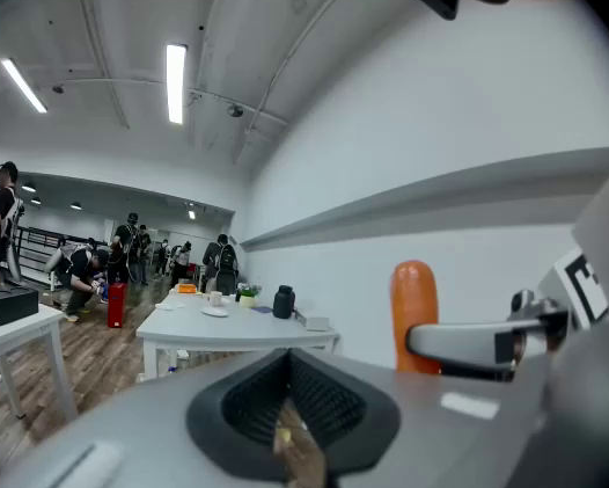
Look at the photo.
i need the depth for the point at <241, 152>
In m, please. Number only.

2.92

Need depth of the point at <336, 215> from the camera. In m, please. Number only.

1.18

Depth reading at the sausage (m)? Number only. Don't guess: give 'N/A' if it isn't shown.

0.13

